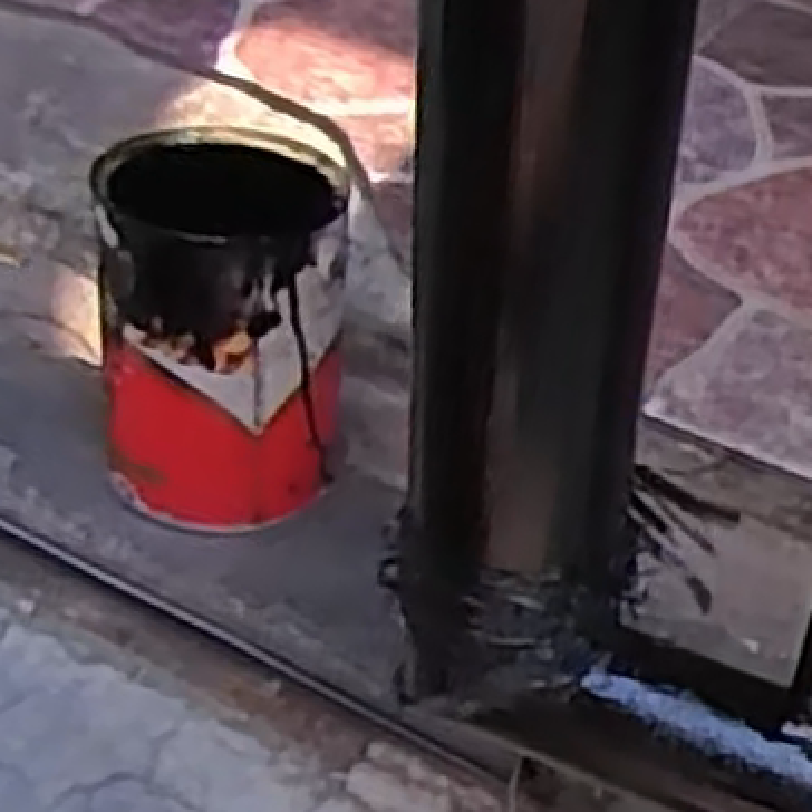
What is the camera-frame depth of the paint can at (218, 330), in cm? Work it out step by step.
Opposite edges: (213, 126), (213, 533)
Real size parallel to the image plane ≈ 16.9 cm
Apparent size = 533 - 126 = 407 px
Focal length ≈ 1520 px
Distance = focal length × real size / apparent size = 1520 × 16.9 / 407 = 63.1 cm
